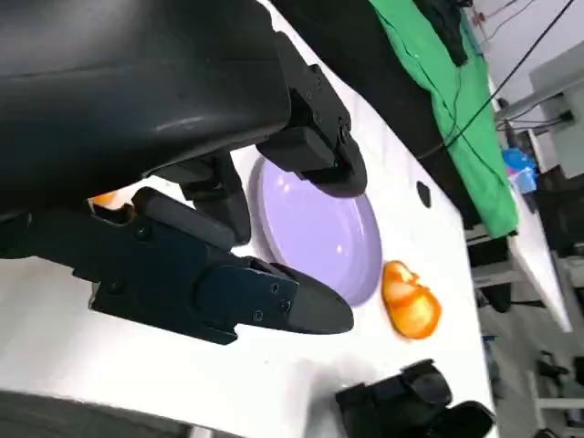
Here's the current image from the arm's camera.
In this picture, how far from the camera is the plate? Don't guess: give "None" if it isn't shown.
40.8 centimetres
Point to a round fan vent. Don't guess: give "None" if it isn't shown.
None
